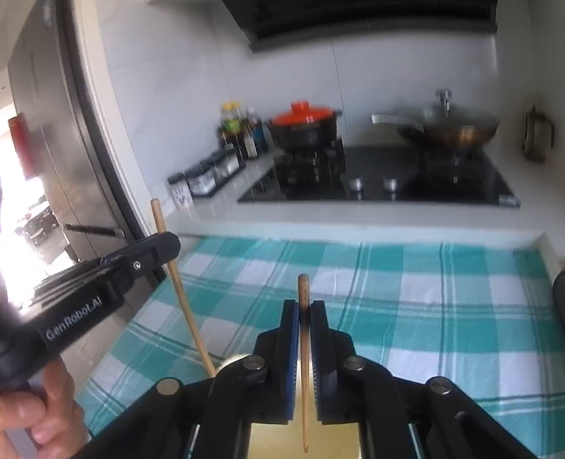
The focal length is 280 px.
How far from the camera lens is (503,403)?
0.225 m

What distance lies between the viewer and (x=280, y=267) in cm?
59.1

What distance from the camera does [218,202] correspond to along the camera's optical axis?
82.3 centimetres

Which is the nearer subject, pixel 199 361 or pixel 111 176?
pixel 199 361

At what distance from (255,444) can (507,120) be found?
1169mm

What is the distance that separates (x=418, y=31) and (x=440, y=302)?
0.880m

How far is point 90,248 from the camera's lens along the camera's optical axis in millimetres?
1138

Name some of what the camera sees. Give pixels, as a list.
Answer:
- cream holder (306, 450)

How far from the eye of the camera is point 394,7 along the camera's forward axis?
599 mm

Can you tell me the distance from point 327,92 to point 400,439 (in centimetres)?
108.4

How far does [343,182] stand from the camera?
0.740m

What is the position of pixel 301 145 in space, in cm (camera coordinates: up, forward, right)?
(24.3, 78.1, 5.2)

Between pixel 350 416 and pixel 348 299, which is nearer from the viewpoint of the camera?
pixel 350 416

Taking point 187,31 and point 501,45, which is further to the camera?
point 187,31

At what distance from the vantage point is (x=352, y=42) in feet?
2.657

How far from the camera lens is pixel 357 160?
0.856m

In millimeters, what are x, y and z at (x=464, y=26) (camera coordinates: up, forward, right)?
(649, 552, 553)

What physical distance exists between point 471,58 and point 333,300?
92.9 cm
